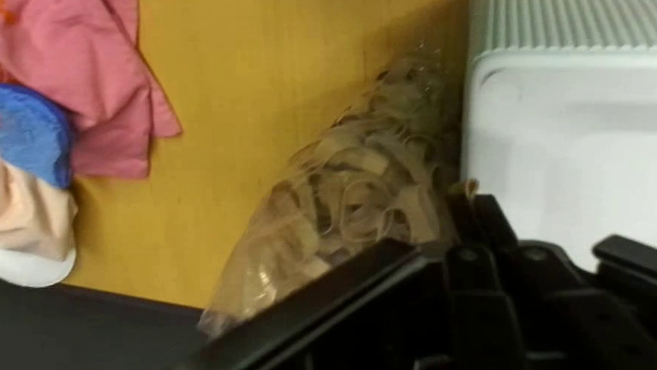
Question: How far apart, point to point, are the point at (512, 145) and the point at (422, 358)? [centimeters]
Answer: My estimate is 17.4 cm.

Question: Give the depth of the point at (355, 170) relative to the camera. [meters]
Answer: Estimated at 0.344 m.

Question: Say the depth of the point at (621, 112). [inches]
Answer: Depth: 9.6 in.

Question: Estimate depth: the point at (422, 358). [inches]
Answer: It's 4.9 in away.

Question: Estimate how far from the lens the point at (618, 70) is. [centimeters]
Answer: The depth is 23.3 cm.

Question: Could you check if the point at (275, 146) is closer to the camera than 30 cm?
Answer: no

